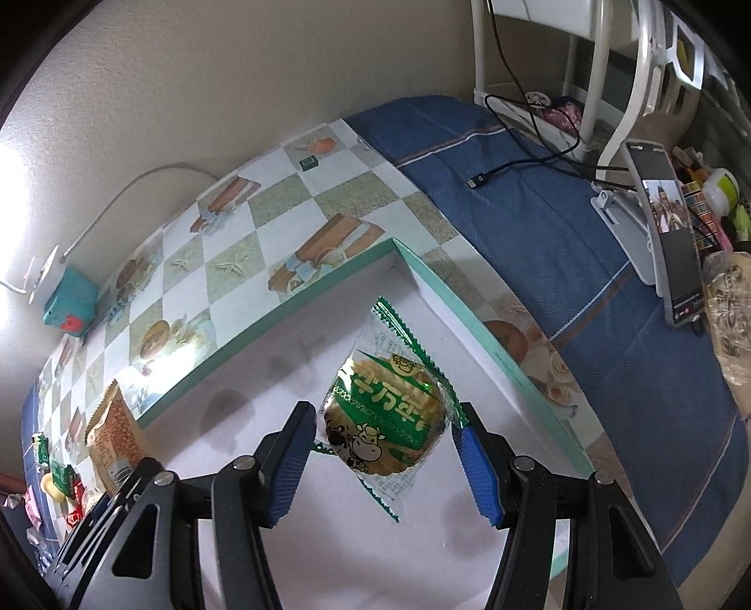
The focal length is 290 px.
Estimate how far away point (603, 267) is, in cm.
18.7
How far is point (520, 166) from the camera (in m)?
0.245
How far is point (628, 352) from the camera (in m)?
0.158
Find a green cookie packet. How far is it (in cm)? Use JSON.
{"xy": [387, 407], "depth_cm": 10.7}
